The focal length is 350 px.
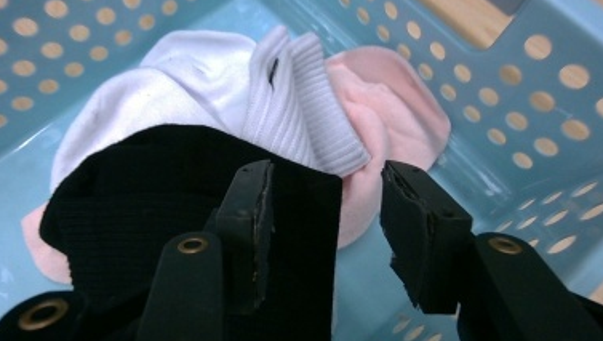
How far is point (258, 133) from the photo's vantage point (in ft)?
0.431

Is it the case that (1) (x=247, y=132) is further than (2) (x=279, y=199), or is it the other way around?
(1) (x=247, y=132)

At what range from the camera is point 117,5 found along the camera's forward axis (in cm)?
16.8

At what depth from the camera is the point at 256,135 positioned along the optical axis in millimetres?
132

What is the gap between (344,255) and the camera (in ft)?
0.543

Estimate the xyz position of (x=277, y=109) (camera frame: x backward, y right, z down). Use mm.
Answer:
(-132, -9, -23)

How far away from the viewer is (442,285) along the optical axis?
7.4 cm

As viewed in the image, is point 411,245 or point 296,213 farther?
point 296,213

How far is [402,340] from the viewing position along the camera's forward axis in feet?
0.422

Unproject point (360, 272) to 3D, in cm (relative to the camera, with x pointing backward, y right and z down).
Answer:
(-16.3, 2.8, 4.8)

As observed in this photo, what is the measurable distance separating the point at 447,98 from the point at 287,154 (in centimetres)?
9.0

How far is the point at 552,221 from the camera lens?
11.8cm

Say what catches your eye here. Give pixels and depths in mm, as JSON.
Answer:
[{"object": "pink sock", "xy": [391, 111], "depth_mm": 171}]

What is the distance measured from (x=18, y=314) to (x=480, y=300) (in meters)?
0.079

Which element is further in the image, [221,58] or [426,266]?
[221,58]

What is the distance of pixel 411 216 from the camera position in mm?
81

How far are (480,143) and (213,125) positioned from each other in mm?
129

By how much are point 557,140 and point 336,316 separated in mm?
116
